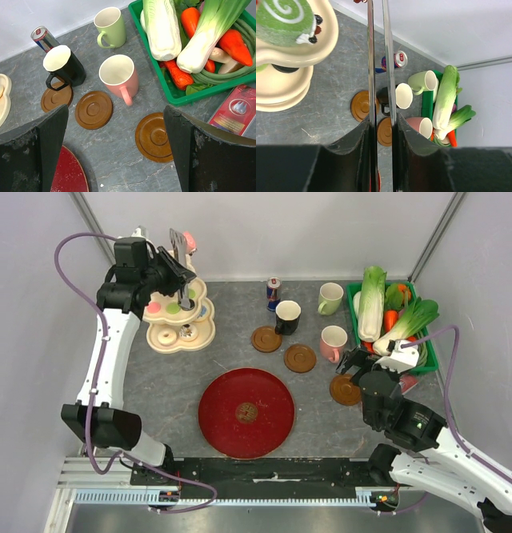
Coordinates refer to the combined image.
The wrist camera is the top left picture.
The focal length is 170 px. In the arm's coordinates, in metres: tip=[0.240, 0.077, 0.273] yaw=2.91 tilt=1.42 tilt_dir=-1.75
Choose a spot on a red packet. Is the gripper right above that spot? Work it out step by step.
Red packet: at (236, 112)
Spot straight below the gripper: (154, 154)
Error right in the image ≈ 0.169 m
Error up in the image ≈ 0.059 m
Image right, in the arm's axes = (cos(yaw), sin(yaw)) = (cos(2.91), sin(2.91)) = (-0.973, 0.230)
Image up, in the arm's axes = (-sin(yaw), cos(yaw)) = (-0.230, -0.973)
Move = error right × image right + error up × image up = 0.169 × (-0.973, 0.230) + 0.059 × (-0.230, -0.973) = (-0.178, -0.019) m
Goal = tip + move = (0.240, 0.077) + (-0.178, -0.019) = (0.062, 0.058) m
Length of the move = √((-0.178)² + (-0.019)²) = 0.179 m
Lined up (within 0.02 m)? 0.179 ≥ 0.02, so no
